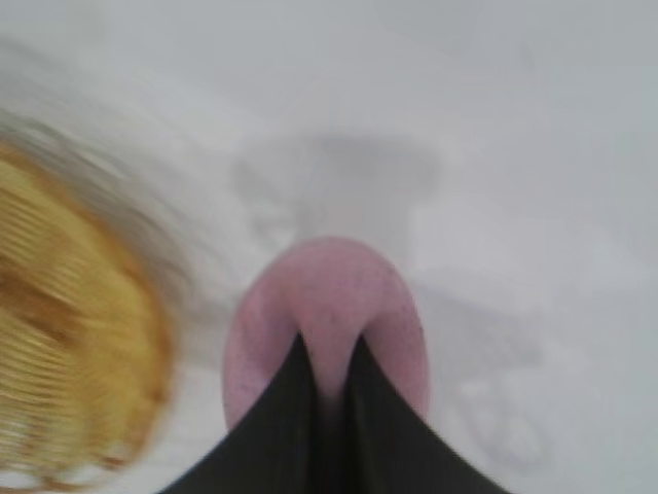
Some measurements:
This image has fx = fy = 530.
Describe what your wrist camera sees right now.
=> The view is blurry and shows a pale, whitish surface with soft shadows on it. A yellow-brown object that looks like a woven basket is partly visible on the left, and a rounded pink object sits at the lower middle. Dark gripper fingers reach in from the bottom edge, right at the pink object.
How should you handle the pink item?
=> Gently, with a light grip.
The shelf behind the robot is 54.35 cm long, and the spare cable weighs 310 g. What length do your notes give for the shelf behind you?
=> The shelf behind me is 54.35 cm long.
For my depth test, please say which of pixel (473, 445) and pixel (642, 254) is the farther object.
=> pixel (473, 445)
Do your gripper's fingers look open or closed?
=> Closed, or nearly so.
Quick sanity check: pixel (532, 222) more than 0.1 m out from the camera? True or false?
=> true
